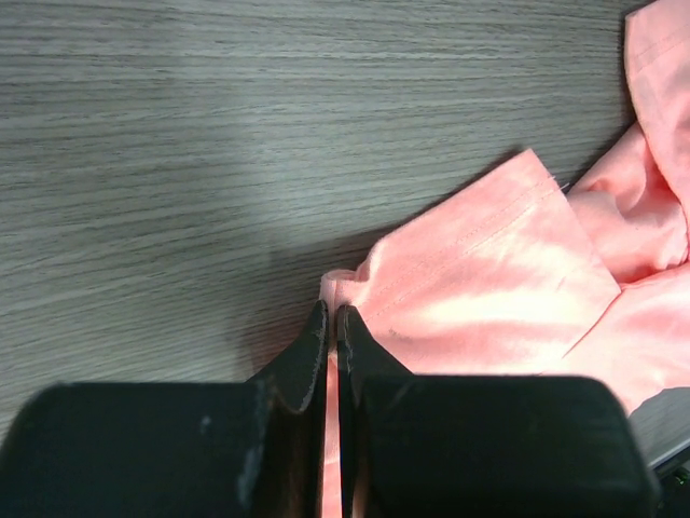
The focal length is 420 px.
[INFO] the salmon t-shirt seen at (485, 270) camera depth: 8in
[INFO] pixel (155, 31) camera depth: 5in
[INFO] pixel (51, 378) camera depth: 5in
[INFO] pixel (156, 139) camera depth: 5in
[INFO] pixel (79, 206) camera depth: 5in
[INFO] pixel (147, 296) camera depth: 5in
